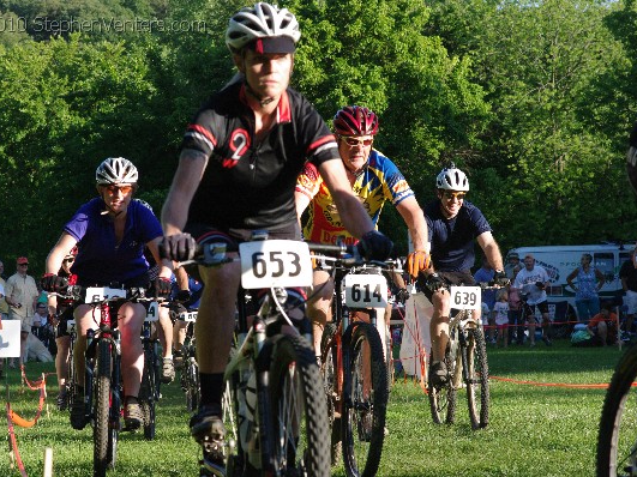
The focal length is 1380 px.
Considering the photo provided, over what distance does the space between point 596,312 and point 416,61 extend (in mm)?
22558

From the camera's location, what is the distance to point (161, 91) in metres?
52.1

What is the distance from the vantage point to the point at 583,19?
6304 cm

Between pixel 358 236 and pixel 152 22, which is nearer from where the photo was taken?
pixel 358 236

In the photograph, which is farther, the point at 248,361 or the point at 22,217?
the point at 22,217

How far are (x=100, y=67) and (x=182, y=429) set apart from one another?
61.5 m

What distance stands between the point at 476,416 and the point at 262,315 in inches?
219

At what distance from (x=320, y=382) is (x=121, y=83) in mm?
54060

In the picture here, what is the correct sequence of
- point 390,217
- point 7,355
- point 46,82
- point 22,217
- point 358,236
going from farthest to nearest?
point 46,82, point 22,217, point 390,217, point 7,355, point 358,236

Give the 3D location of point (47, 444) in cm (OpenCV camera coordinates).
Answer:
(-214, 162, 1086)

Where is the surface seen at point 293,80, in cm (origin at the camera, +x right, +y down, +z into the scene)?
(-86, -540, 4715)

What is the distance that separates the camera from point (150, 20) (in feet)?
241

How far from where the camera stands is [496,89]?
58168 mm

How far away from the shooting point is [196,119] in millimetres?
5927

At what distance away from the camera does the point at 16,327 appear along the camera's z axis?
17994 millimetres

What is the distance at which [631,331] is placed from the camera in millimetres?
31666

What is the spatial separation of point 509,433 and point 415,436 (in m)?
0.72

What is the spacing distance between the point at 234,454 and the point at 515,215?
47.4 m

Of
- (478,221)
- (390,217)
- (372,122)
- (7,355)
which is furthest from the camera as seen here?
(390,217)

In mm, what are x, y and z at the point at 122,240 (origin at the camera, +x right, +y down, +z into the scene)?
(-1426, 13, 10031)

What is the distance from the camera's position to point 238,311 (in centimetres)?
606

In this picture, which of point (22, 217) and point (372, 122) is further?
point (22, 217)

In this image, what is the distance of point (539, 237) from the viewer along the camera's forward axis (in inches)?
2043
